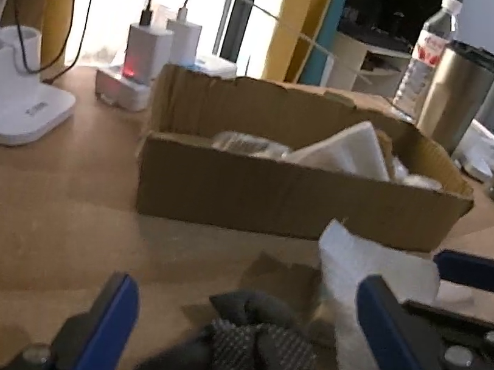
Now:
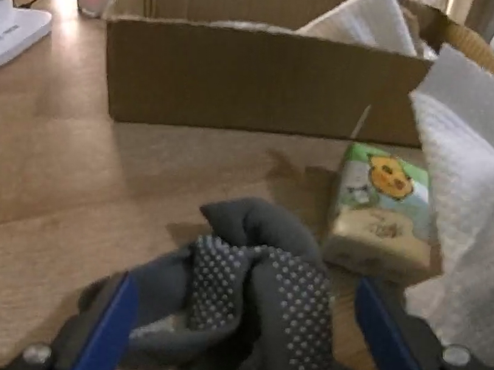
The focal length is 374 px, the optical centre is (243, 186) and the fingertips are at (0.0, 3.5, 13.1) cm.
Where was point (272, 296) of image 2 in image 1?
[274, 356]
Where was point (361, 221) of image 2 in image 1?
[336, 310]
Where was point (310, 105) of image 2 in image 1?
[301, 215]
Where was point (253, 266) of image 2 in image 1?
[257, 338]
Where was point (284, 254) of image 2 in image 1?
[278, 329]
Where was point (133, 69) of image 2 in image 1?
[163, 177]
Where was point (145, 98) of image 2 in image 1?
[167, 198]
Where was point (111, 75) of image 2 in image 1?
[142, 178]
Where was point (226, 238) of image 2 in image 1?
[232, 320]
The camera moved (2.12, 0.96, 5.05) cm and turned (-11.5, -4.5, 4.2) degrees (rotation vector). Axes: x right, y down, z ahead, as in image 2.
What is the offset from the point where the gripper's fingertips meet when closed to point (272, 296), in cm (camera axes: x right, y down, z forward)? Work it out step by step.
Same point in image 1: (274, 356)
Lens distortion: too large to triangulate
Estimated depth ≈ 11.5 cm
Right of the camera = (x − centre x) × depth ÷ focal length = (272 − 243) × 11.5 ÷ 374 = 0.9 cm
Down from the camera = (y − centre y) × depth ÷ focal length = (296 − 186) × 11.5 ÷ 374 = 3.4 cm
From the fingertips = (right, down, depth) − fingertips = (0.9, 3.4, 11.5) − (0.0, 3.5, 13.1) = (0.9, -0.1, -1.6) cm
Is that point where the fingertips would close? yes
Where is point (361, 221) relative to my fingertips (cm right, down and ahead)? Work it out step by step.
Same point in image 1: (336, 310)
Lens distortion: small
Corrected for the turn = (336, 310) rotated by (11.5, 4.5, -4.2) degrees = (369, 225)
Disparity in x = 369 − 361 = 8 px, too small to triangulate
Estimated depth ≈ 14.9 cm
Right of the camera ≈ 4.9 cm
Down from the camera ≈ 1.4 cm
From the fingertips = (right, down, depth) − fingertips = (4.9, 1.4, 14.9) − (0.0, 3.5, 13.1) = (4.9, -2.1, 1.8) cm
Is that point where the fingertips would close? no
